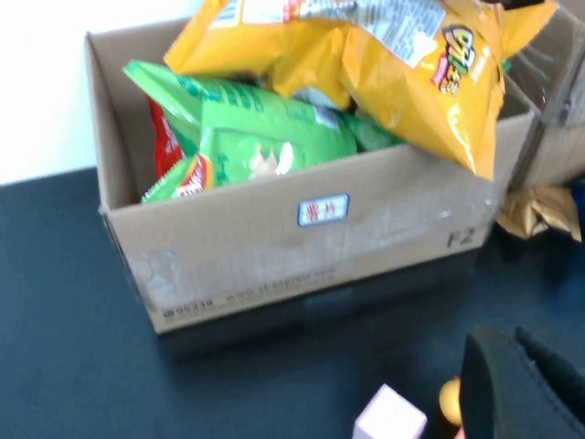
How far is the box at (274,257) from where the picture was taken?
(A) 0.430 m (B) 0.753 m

(A)

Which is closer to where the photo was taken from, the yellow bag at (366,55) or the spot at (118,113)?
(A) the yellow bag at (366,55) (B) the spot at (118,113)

(A)

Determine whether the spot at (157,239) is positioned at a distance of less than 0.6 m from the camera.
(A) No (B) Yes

(B)

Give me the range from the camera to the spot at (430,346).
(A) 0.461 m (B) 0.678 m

(A)

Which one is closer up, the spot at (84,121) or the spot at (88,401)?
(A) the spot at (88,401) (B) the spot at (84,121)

(A)

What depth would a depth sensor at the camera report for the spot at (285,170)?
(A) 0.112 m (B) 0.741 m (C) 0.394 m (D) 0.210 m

(C)

